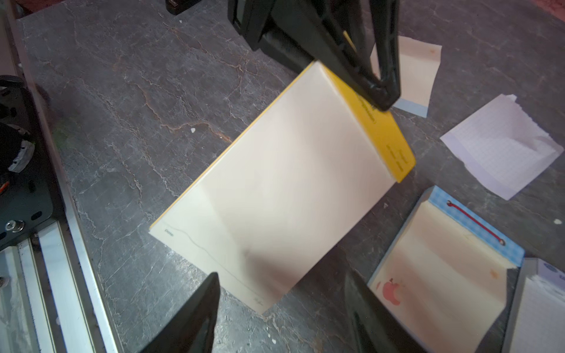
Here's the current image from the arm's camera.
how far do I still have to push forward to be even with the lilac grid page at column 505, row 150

15.8 centimeters

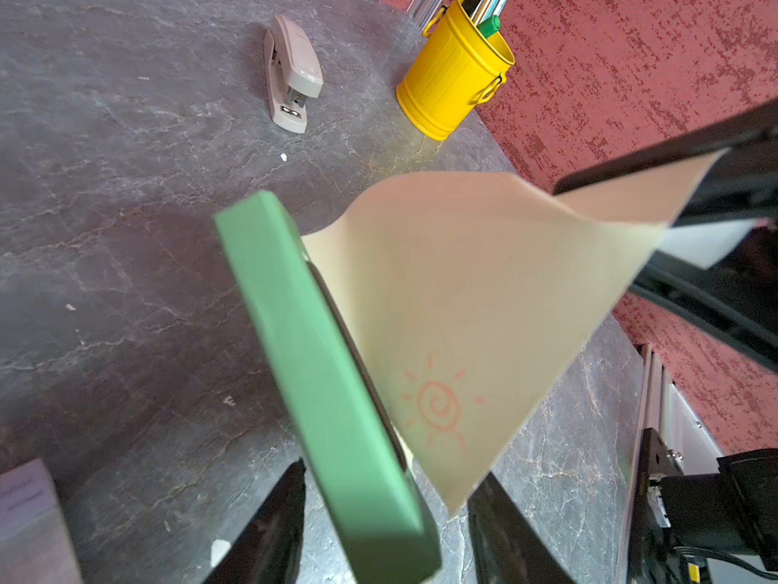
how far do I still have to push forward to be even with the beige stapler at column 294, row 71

23.2 centimeters

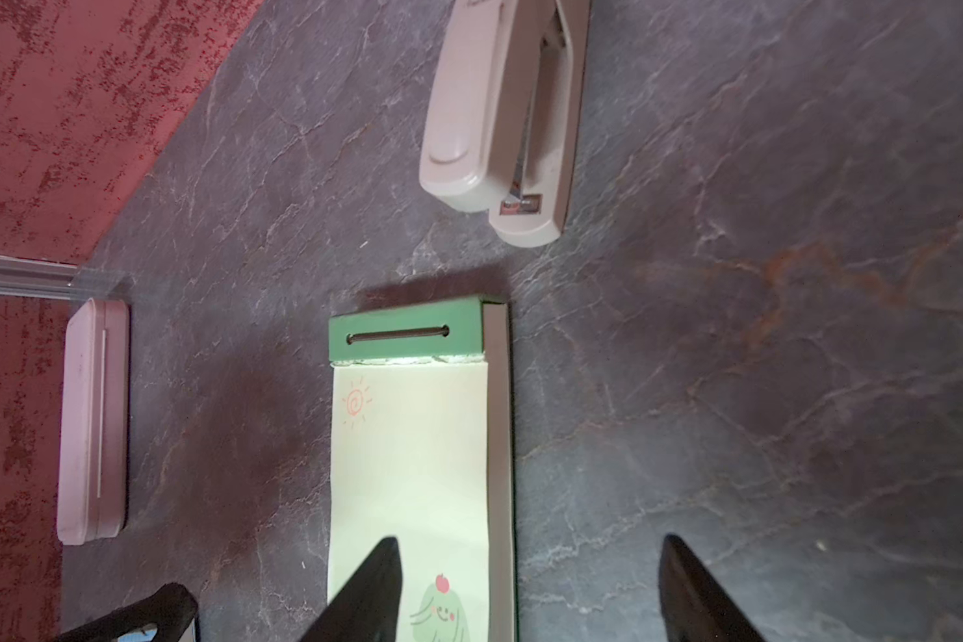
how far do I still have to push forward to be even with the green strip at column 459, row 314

8.0 centimeters

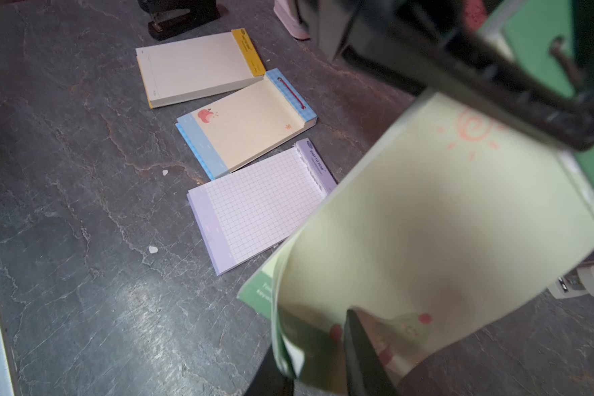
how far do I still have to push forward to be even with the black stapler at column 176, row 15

33.7 centimeters

